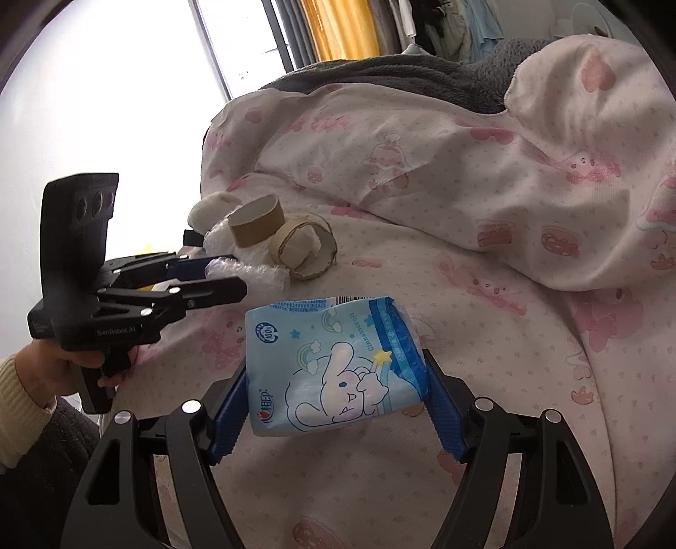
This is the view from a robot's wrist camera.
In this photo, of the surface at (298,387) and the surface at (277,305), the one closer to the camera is the surface at (298,387).
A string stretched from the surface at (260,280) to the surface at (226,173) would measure 35 cm.
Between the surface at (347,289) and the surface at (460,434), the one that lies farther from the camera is the surface at (347,289).
